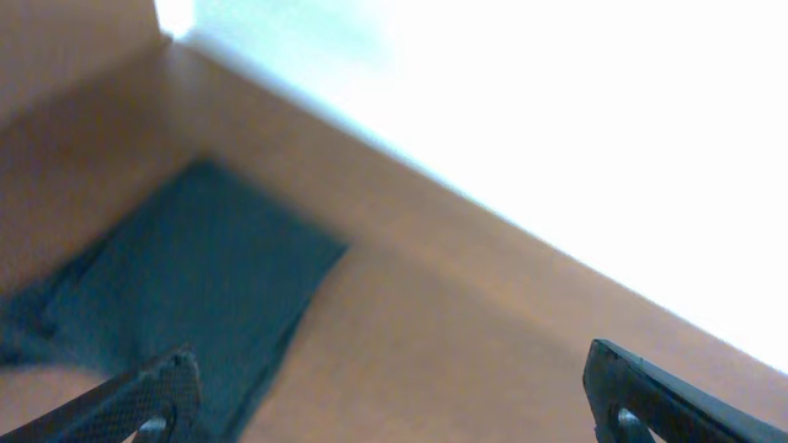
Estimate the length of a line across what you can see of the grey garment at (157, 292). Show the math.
Actual span ≈ 22.4 cm
Endpoints: (85, 252), (280, 360)
Apparent span = √((280 − 85)² + (360 − 252)²) = 223 px
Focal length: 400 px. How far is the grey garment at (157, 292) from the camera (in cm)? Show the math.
Depth = focal length × actual span / apparent span = 400 × 22.4 / 223 = 40.2 cm
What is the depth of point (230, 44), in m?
0.58
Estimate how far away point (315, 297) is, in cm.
43.9
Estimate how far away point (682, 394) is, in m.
0.07
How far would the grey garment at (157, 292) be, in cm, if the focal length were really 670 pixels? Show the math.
Depth = focal length × actual span / apparent span = 670 × 22.4 / 223 = 67.3 cm
